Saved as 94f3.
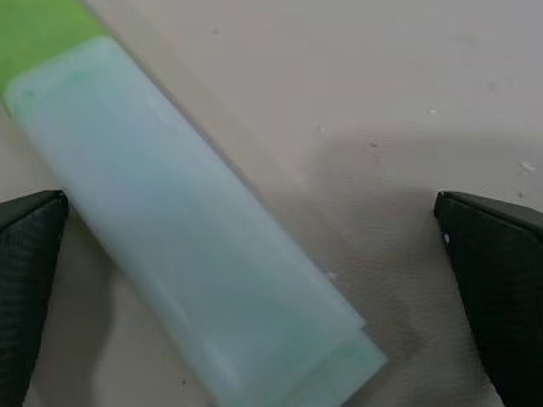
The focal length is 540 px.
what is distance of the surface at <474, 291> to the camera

The z-distance from the camera to the surface at <474, 291> is 8.7 centimeters.

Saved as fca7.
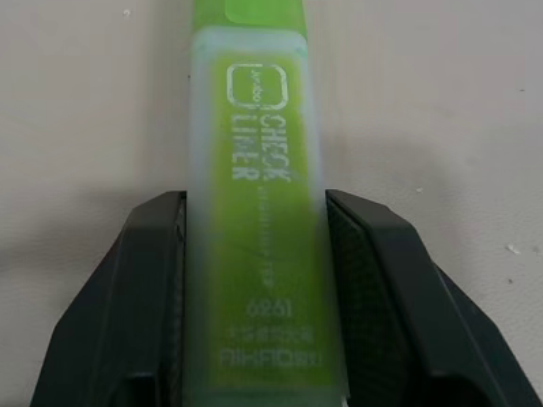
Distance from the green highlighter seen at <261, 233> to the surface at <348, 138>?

The green highlighter seen at <261, 233> lies at a distance from the surface at <348, 138> of about 4.0 centimeters.

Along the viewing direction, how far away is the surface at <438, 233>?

The surface at <438, 233> appears at a camera distance of 11.5 centimeters.

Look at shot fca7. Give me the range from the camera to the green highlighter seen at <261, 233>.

The green highlighter seen at <261, 233> sits 8.8 centimeters from the camera.

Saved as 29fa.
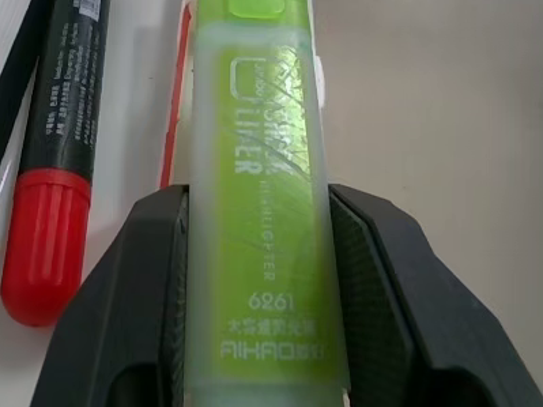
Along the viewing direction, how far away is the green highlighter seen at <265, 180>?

The green highlighter seen at <265, 180> lies at roughly 9.1 centimeters from the camera.

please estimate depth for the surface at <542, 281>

From the viewpoint of this photo, the surface at <542, 281> is 13.7 centimeters away.

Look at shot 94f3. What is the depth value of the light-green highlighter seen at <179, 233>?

The estimated depth of the light-green highlighter seen at <179, 233> from the camera is 8.7 centimeters.

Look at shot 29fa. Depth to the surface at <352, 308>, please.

From where the picture was taken, the surface at <352, 308> is about 8.1 centimeters away.

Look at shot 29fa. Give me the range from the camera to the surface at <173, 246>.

In camera coordinates, the surface at <173, 246> has a depth of 7.6 centimeters.

